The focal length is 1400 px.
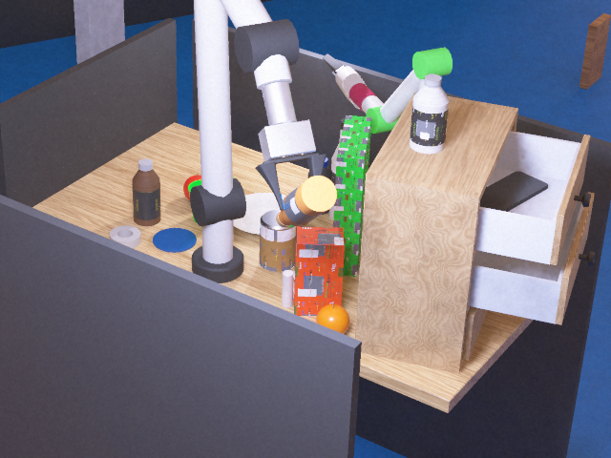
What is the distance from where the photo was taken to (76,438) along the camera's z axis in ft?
8.338

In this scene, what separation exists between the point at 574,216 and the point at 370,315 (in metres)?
0.463

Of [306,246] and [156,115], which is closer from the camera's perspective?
[306,246]

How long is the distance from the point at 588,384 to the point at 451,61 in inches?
57.91

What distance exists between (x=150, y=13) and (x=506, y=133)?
3.522 m

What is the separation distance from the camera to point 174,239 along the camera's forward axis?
9.627 ft

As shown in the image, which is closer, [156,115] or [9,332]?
[9,332]

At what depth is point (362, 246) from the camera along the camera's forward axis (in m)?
2.508

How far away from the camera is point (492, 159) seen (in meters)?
2.501

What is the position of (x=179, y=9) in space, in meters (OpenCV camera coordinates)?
(-0.533, -0.934, 5.940)

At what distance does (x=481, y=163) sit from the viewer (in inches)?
97.92

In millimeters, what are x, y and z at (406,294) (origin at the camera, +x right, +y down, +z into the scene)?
(182, 118, 2529)

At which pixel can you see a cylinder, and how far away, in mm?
[287,289], 2719 mm

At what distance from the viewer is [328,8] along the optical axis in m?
6.095

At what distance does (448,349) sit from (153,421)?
55.8 cm

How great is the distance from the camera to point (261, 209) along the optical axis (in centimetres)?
305.3

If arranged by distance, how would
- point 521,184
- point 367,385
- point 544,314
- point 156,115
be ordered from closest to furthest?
1. point 544,314
2. point 521,184
3. point 156,115
4. point 367,385

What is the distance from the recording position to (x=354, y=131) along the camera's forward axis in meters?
2.800
